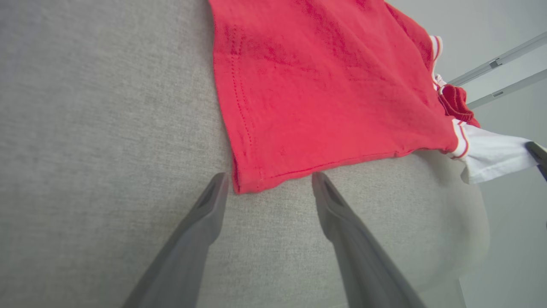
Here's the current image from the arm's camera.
Prompt: Point (x=197, y=81) vs point (x=89, y=120): is the first one nearer the camera?
Response: no

Prompt: Camera-to-point (x=214, y=294) range? Reply in plain English.
Response: Relative to the camera, point (x=214, y=294) sits at a depth of 11.1 centimeters.

Prompt: What's the distance from my viewpoint to point (x=74, y=53)? Reply in plain English.
Response: Seen from the camera, point (x=74, y=53) lies at a depth of 9.9 centimeters.

Prompt: Which one is less deep in the scene, point (x=265, y=153) or point (x=388, y=157)? Reply in plain English.
Response: Between point (x=265, y=153) and point (x=388, y=157), the lens is nearest to point (x=265, y=153).

Prompt: Find the real distance, not the image one, between point (x=89, y=120) and point (x=74, y=53). Reply in plain English.
Response: A straight line from point (x=89, y=120) to point (x=74, y=53) would be 3.6 centimeters long.

